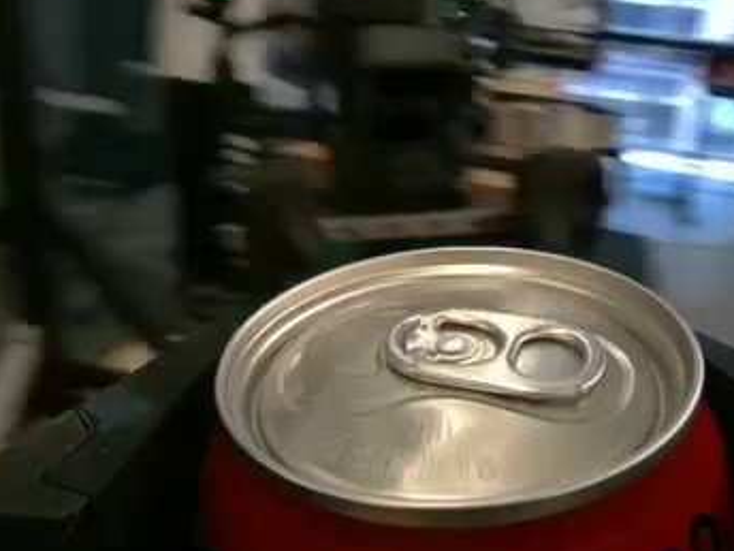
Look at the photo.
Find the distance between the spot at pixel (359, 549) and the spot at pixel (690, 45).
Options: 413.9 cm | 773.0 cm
413.9 cm
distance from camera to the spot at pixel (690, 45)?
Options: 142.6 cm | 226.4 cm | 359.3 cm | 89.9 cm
359.3 cm
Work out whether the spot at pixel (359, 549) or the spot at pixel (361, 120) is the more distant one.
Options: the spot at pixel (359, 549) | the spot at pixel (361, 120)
the spot at pixel (361, 120)
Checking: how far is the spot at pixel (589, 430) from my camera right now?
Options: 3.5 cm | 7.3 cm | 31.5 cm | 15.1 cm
7.3 cm
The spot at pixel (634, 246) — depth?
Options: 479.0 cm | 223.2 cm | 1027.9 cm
223.2 cm
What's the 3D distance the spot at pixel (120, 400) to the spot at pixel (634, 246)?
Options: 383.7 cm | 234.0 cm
234.0 cm
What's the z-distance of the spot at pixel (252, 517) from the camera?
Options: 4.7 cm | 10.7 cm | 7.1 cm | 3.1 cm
7.1 cm
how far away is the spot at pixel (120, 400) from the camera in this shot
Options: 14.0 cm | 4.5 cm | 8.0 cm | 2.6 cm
8.0 cm
